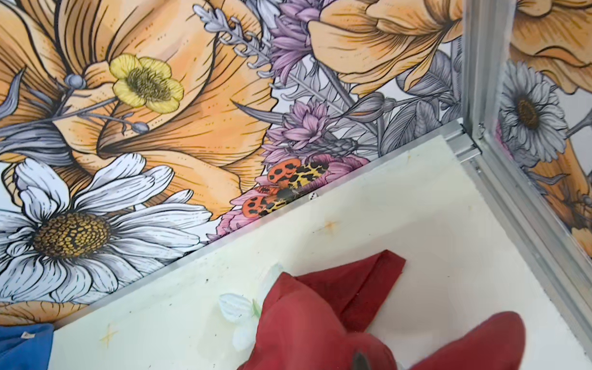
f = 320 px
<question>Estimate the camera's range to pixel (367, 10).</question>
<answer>0.322 m</answer>
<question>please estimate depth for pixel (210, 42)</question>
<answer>0.320 m</answer>
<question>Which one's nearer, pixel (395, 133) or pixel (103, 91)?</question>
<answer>pixel (103, 91)</answer>
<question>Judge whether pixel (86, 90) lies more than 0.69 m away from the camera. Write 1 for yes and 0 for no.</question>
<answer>0</answer>
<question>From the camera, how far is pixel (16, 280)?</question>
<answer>0.520 m</answer>
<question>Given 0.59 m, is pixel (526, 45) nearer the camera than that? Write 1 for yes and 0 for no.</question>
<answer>1</answer>
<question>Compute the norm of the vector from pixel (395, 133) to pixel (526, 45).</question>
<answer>0.199 m</answer>
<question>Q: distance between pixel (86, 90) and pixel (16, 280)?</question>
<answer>0.340 m</answer>
